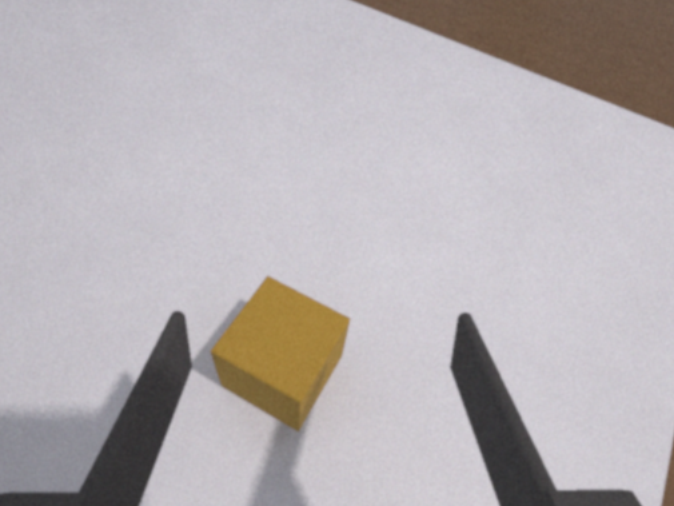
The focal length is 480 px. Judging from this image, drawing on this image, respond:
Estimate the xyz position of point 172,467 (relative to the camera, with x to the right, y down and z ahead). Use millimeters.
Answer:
(-71, 93, 209)

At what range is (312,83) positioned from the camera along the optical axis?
14.68 inches

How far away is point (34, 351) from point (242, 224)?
124mm

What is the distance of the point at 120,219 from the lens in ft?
0.930

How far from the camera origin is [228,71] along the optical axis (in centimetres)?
37.3

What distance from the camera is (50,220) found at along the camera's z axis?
279 mm

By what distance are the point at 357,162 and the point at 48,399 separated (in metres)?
0.222

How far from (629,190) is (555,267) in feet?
0.321

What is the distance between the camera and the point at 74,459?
0.208 metres

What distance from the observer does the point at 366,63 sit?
39.4cm

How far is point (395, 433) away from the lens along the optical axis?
225 millimetres

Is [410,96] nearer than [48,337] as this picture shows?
No

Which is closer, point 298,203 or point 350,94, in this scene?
point 298,203

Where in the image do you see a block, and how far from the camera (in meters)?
[280, 351], 0.198 meters

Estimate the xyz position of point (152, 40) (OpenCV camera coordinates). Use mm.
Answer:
(-148, -171, 388)

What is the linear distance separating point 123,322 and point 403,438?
0.151 m

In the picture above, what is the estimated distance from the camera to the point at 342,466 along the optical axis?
0.705 feet

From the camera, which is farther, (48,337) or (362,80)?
(362,80)
